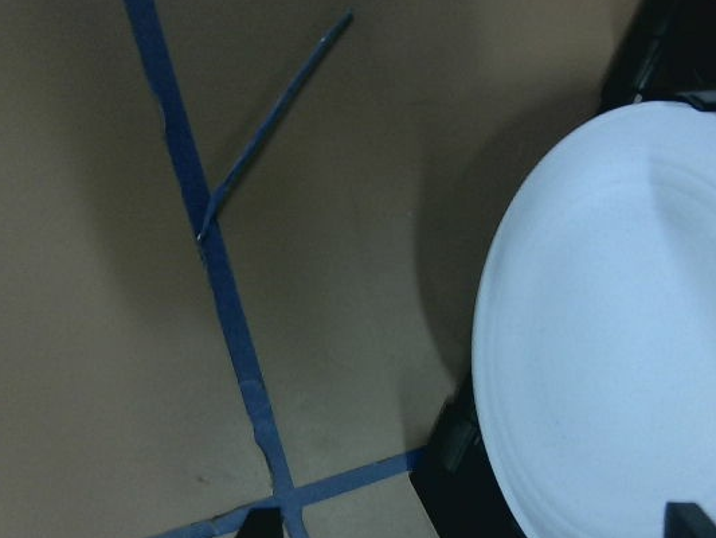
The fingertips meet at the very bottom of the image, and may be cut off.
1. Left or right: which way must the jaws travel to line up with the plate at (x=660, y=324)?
Right
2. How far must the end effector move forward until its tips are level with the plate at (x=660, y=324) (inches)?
Approximately 5.1 in
